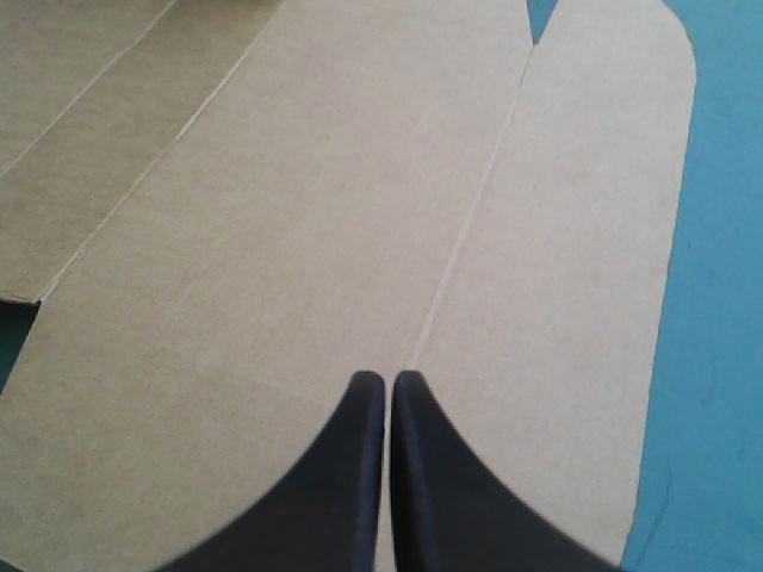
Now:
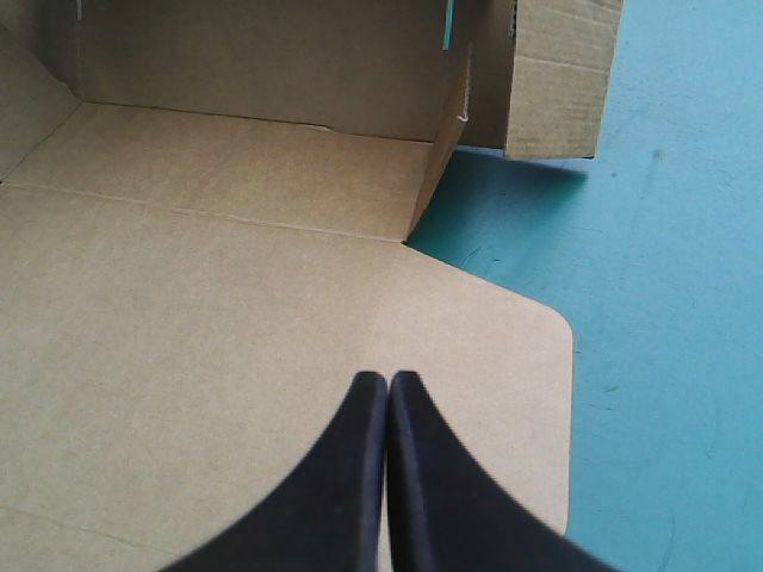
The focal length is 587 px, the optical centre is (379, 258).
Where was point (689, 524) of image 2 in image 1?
[685, 472]
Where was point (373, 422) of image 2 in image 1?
on the gripper
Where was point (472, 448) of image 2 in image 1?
[465, 408]
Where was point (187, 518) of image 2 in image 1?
[182, 495]
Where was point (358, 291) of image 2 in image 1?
[342, 253]
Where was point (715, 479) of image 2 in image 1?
[711, 425]
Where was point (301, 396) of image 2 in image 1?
[289, 365]
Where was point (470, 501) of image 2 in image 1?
on the gripper
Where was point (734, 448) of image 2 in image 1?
[731, 392]
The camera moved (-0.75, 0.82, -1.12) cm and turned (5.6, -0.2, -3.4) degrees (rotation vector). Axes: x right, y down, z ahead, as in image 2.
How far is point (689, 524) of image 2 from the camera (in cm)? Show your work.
Match in image 1: (685, 472)
Lens distortion: small
With the camera's turn undone = (685, 472) rotated by (-5.6, 0.2, 3.4) degrees = (685, 559)
Shift in y = 559 - 524 = 35 px
Pixels from centre = 559 - 258 = 301 px
Depth = (focal length × move down - pixels from centre × move ahead) / shift = (587 × 0.82 - 301 × (-1.12)) / 35 = (481.34 - (-337.12)) / 35 = 818.46 / 35 = 23.4 cm
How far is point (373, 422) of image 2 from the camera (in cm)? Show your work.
Match in image 1: it moves with the camera, so can't triangulate
Estimated depth ≈ 9.6 cm
